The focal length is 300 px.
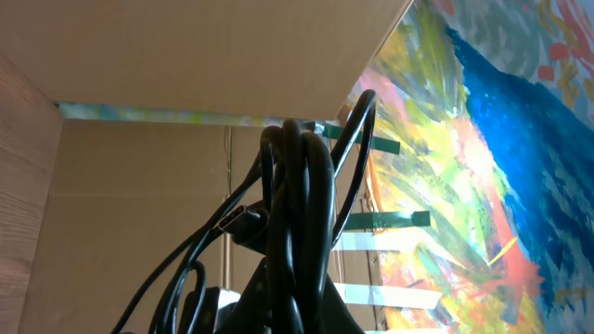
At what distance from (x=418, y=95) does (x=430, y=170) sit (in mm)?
292

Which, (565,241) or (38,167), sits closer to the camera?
(38,167)

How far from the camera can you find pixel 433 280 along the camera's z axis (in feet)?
2.88

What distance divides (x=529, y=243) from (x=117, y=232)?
123.8cm

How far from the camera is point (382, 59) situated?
3.691 feet

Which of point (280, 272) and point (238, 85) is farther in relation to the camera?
point (238, 85)

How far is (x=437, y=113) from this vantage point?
1093mm

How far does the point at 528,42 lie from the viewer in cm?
131.6

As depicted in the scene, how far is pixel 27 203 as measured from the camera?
0.66 meters

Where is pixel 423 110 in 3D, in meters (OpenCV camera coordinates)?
(0.453, -0.204, 1.083)

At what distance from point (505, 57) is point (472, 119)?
1.259ft

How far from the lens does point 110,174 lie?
30.70 inches

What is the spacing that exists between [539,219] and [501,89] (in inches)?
20.48

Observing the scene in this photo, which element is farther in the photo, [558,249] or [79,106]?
[558,249]

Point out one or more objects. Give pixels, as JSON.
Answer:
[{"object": "cables", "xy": [299, 204]}]

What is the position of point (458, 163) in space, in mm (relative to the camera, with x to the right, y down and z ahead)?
(553, -13, 1037)

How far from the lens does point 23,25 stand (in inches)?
20.56

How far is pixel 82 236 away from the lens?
28.28 inches
